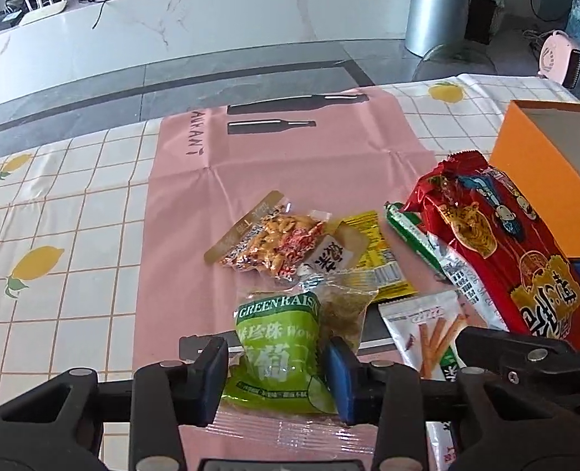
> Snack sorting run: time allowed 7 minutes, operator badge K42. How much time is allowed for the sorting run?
The sorting run is allowed 7 minutes.
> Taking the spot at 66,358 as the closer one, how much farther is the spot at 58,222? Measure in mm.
About 92 mm.
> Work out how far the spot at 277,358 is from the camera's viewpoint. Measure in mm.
About 137 mm.
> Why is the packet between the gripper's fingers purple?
It's green, not purple.
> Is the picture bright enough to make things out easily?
Yes, the scene is well lit and things are easy to make out.
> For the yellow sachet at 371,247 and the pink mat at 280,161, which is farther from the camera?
The pink mat.
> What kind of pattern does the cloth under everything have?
A pale grid pattern with lemons
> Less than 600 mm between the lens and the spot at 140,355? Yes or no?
Yes.
